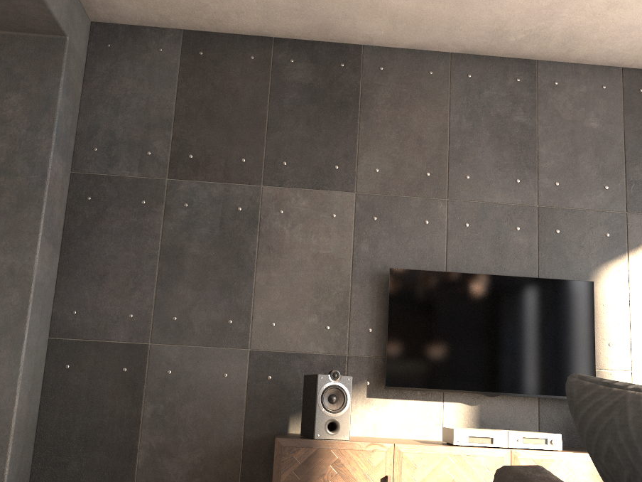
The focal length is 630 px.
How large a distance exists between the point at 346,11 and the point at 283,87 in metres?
0.60

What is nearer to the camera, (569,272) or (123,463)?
(123,463)

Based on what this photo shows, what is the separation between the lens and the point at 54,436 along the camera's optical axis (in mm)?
3528

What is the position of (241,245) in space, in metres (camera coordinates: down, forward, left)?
(0.03, 3.85, 0.49)

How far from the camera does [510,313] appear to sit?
374cm

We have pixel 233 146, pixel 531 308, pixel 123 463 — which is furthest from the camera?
pixel 233 146

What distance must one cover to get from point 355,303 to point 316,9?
178cm

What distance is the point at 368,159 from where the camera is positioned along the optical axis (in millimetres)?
4022

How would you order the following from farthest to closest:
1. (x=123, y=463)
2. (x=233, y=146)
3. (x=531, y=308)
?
(x=233, y=146) > (x=531, y=308) > (x=123, y=463)

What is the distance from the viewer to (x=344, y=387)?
10.5 ft

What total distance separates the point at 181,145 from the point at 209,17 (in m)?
0.82

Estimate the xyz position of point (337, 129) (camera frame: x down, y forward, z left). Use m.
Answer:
(-0.71, 4.07, -0.11)

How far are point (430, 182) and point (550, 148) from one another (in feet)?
2.76

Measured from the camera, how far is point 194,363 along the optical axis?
3.66 metres

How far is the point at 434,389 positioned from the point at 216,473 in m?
1.35

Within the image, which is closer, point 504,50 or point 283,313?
point 283,313

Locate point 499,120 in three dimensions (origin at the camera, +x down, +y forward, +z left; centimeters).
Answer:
(-78, 413, -117)

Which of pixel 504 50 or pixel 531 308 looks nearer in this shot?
pixel 531 308

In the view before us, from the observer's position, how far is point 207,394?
3621mm

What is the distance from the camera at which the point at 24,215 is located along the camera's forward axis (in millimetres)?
3533

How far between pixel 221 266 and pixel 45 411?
130 cm

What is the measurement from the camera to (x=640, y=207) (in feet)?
13.2

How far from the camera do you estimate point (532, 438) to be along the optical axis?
10.4 feet
